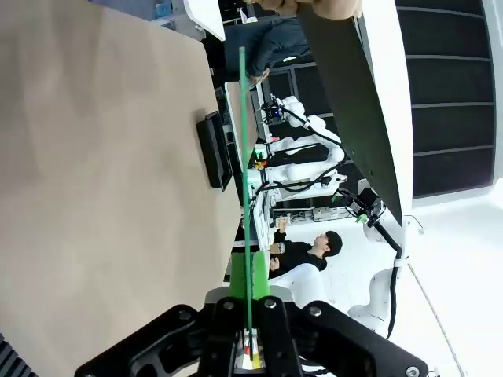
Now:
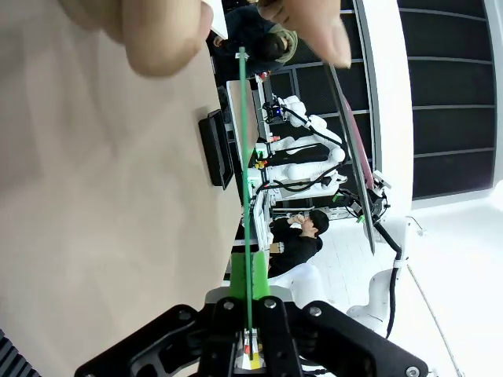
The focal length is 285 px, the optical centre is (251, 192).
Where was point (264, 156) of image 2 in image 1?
[263, 157]
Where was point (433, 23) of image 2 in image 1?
[431, 22]
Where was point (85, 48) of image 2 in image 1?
[81, 52]
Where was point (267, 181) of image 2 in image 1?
[267, 182]
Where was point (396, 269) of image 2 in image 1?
[396, 268]
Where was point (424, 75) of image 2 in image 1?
[422, 74]
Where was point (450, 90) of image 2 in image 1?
[449, 88]
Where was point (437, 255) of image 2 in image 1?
[438, 253]
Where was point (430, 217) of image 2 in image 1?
[430, 216]
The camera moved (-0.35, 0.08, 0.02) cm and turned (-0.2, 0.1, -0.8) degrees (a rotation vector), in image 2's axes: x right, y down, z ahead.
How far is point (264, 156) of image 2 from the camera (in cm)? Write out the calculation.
In image 1: (263, 157)
Lens distortion: small
Corrected for the turn = (263, 157) rotated by (0.2, -0.1, 0.8) degrees = (263, 156)
Disparity in x = 263 - 264 = -1 px, too small to triangulate
Depth: about 248.6 cm
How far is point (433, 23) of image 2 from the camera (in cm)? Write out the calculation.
In image 1: (431, 22)
Lens distortion: too large to triangulate
Depth: about 333.0 cm
